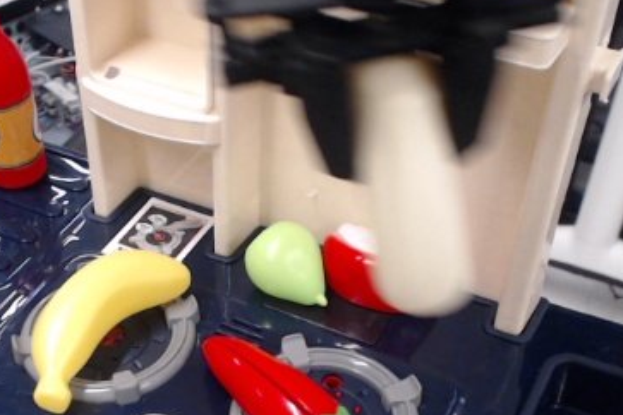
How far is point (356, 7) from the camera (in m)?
0.28
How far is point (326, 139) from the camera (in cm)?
31.6
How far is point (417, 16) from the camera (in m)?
0.30
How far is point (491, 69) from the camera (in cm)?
29.8
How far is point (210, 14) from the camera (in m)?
0.29
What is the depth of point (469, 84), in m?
0.30
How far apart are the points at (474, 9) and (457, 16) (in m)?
0.006
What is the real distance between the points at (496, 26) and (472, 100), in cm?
2.6
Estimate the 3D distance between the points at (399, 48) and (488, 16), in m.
0.03
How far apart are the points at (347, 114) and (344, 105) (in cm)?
0.4
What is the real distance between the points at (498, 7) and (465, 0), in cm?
0.9
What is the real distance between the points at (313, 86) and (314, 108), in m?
0.009
